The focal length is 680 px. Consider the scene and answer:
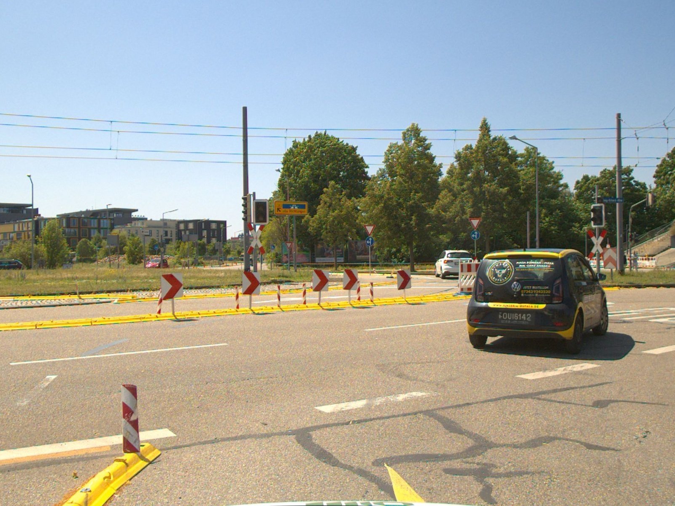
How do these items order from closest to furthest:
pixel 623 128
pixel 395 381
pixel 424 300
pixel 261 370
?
1. pixel 395 381
2. pixel 261 370
3. pixel 424 300
4. pixel 623 128

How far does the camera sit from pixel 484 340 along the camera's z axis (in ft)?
32.2

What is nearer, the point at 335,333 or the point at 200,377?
the point at 200,377

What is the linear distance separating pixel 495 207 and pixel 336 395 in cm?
5163

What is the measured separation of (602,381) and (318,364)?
11.5ft

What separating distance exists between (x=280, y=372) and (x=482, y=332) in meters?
3.09

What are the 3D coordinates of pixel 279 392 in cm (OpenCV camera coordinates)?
(-63, 143, 734)

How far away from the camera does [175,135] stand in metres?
32.6

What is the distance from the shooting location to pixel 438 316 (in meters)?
15.1

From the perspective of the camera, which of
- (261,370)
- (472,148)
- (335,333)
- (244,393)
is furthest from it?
(472,148)

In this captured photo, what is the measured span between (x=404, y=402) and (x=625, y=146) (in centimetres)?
3511

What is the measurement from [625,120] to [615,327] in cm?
2800

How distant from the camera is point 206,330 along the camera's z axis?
1254 cm

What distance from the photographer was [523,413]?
255 inches

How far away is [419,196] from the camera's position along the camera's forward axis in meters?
61.8

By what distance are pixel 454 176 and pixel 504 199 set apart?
21.9 ft

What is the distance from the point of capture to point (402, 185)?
62346mm

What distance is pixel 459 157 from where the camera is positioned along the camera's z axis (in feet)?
193

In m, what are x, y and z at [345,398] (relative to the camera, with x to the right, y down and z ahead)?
(0.08, 1.44, 7.09)

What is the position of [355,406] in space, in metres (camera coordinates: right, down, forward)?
(0.17, 1.43, 6.68)

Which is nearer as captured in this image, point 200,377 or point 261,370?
point 200,377

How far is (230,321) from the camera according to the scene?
13.9 meters

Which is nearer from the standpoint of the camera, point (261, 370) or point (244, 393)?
point (244, 393)
